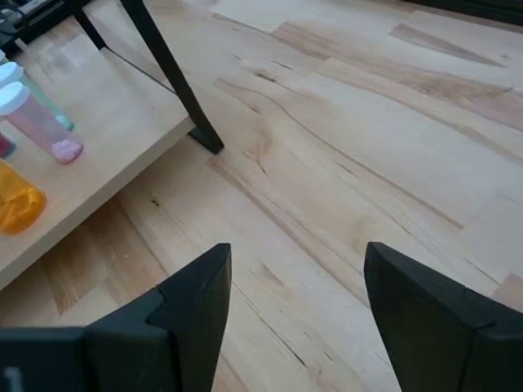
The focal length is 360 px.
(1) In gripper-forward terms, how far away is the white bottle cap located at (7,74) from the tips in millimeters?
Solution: ~177 mm.
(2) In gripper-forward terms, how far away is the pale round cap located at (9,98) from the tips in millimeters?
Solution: ~147 mm.
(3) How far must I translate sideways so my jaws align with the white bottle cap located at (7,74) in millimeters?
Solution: Left 199 mm.
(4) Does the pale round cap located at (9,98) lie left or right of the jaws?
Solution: Left.
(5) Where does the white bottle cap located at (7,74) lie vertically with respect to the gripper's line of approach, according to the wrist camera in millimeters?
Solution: Up 49 mm.
